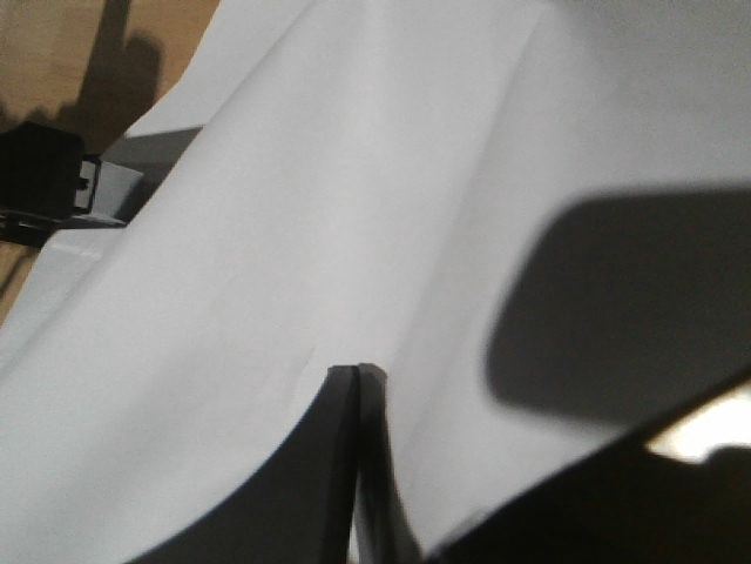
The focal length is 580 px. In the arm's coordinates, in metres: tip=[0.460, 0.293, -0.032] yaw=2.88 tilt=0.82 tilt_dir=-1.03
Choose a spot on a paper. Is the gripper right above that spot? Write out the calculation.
Paper: pixel (293, 178)
Where the gripper would land: (376, 411)
Offset right in the picture: about -0.040 m
Offset up in the picture: about 0.062 m
Picture right, in the arm's axes = (cos(yaw), sin(yaw)) = (cos(2.88), sin(2.88)) = (-0.966, 0.259)
Picture up, in the arm's axes = (-sin(yaw), cos(yaw)) = (-0.259, -0.966)
Move = offset right * picture right + offset up * picture up = -0.040 * (-0.966, 0.259) + 0.062 * (-0.259, -0.966) = (0.023, -0.070) m
Goal = tip + move = (0.460, 0.293) + (0.023, -0.070) = (0.483, 0.223) m
Length of the move = sqrt(0.023^2 + (-0.070)^2) = 0.074 m
Lined up (within 0.02 m)? 0.074 >= 0.02, so no
